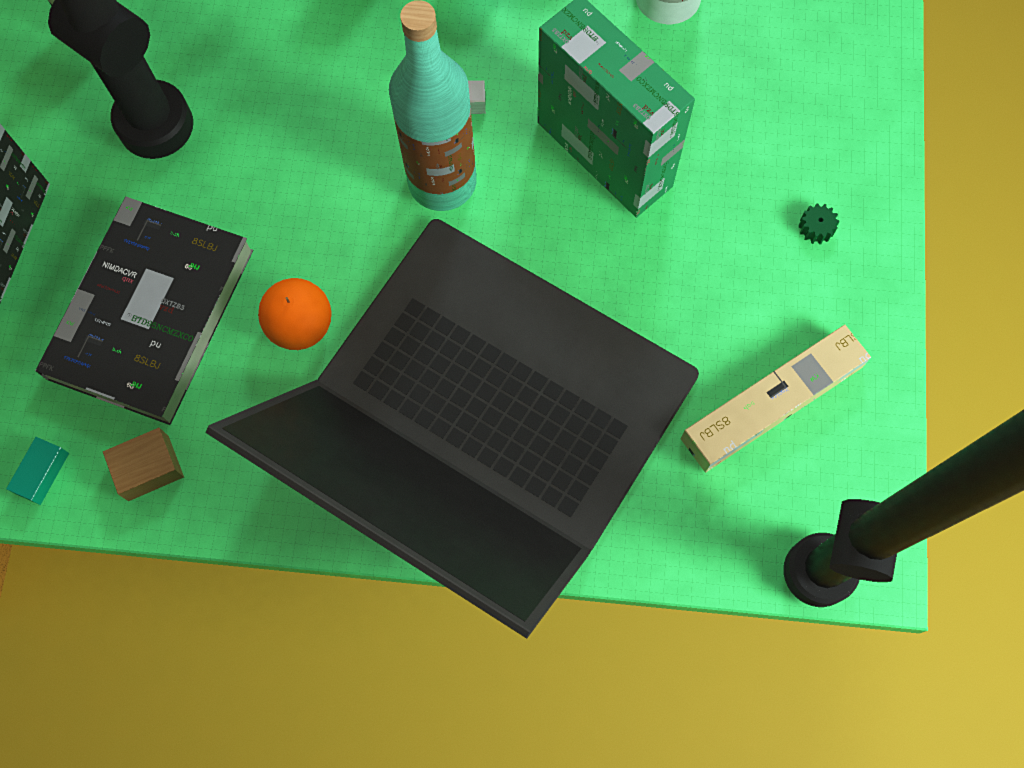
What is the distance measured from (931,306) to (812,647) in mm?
671

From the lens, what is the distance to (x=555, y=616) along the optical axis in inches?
79.26

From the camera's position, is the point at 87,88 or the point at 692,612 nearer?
the point at 87,88

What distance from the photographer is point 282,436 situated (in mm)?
1072

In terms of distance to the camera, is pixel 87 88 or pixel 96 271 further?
pixel 87 88

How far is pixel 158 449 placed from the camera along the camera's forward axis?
117.4 cm

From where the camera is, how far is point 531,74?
4.385ft

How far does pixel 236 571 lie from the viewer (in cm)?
204.4

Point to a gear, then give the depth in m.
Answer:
[818, 223], 1.254 m

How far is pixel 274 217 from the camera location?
1287 mm

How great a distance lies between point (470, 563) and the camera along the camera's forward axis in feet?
3.360

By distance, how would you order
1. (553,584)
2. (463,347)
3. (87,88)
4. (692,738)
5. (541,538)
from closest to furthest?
1. (553,584)
2. (541,538)
3. (463,347)
4. (87,88)
5. (692,738)

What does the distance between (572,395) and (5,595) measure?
4.263 feet

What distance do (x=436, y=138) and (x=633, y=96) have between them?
19.2 centimetres

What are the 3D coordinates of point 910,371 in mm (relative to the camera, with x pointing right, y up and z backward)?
(413, 13, -1224)

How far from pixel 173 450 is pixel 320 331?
19.3 cm

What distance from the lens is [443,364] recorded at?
3.999 ft

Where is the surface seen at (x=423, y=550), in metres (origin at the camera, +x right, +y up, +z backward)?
(-0.076, -0.142, -1.007)
